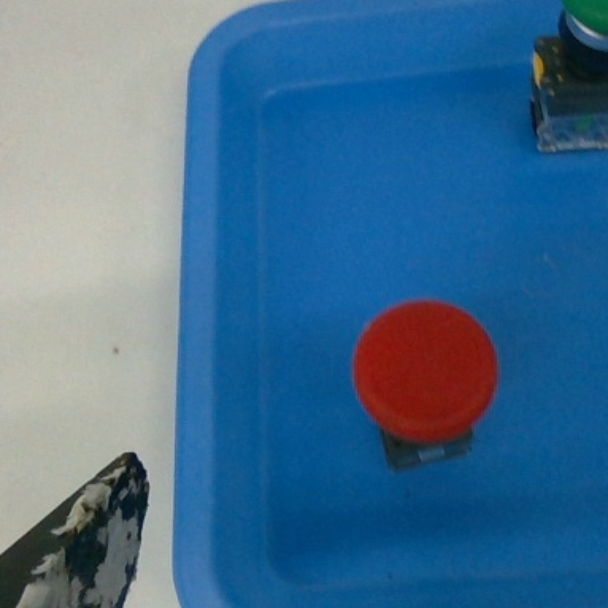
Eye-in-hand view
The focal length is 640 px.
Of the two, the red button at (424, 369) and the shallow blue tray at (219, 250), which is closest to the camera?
red button
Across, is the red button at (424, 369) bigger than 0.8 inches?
Yes.
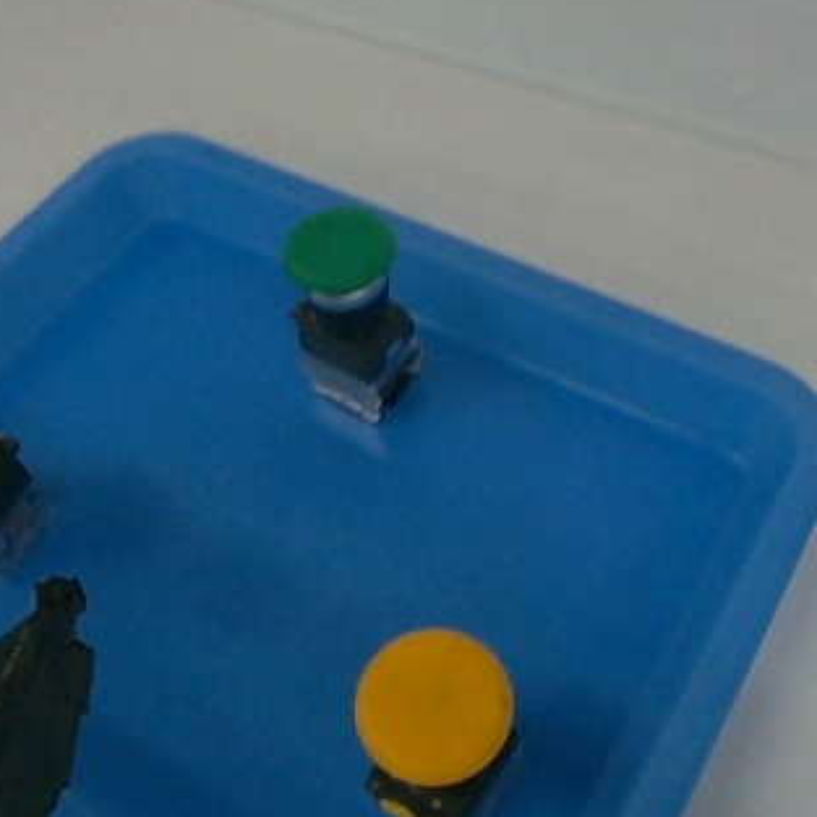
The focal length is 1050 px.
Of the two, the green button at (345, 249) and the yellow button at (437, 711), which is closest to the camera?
yellow button
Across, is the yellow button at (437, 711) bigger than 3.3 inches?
No.
